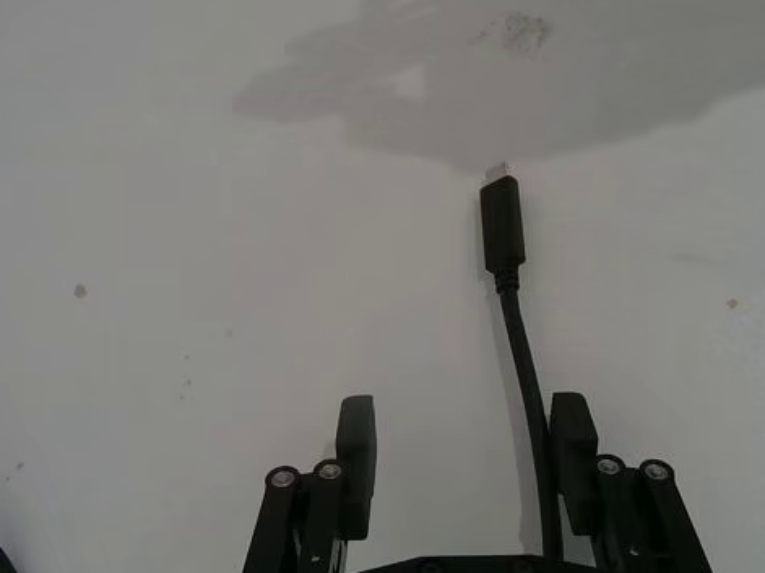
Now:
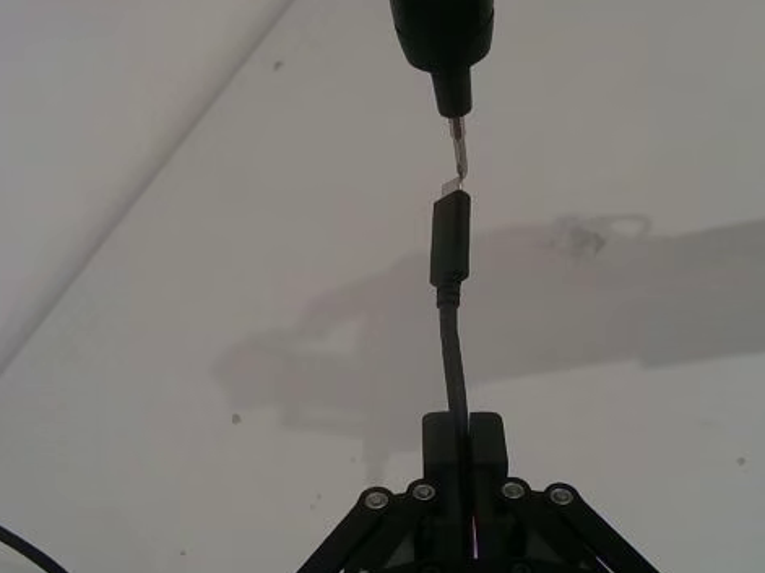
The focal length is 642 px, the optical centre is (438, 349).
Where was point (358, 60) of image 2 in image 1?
out of view
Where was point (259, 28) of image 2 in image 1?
out of view
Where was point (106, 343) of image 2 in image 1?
out of view
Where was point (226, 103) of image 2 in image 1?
out of view
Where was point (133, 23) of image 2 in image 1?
out of view
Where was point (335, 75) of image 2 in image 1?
out of view
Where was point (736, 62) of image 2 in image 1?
out of view
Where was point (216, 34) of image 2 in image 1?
out of view
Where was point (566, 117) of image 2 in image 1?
out of view
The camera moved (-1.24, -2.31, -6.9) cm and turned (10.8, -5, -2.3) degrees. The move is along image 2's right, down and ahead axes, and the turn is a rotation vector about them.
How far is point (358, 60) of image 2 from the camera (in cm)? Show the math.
Same point in image 1: out of view, so can't triangulate
Depth by eye: about 44.7 cm
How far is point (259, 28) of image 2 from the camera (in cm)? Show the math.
Same point in image 1: out of view, so can't triangulate
Depth by eye: about 53.2 cm
